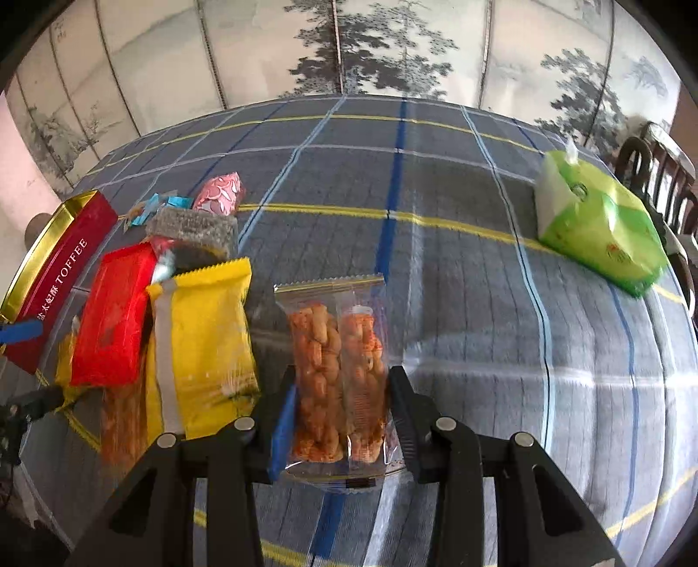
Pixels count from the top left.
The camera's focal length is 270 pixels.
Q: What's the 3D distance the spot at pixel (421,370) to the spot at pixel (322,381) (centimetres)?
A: 5.1 centimetres
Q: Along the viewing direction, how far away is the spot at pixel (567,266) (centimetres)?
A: 15.4 centimetres
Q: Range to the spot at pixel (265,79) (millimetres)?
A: 685 millimetres
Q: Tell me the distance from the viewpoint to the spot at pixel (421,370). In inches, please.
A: 4.9 inches
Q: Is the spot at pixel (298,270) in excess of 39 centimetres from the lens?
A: no
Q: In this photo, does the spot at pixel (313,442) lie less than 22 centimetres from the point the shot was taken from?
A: yes
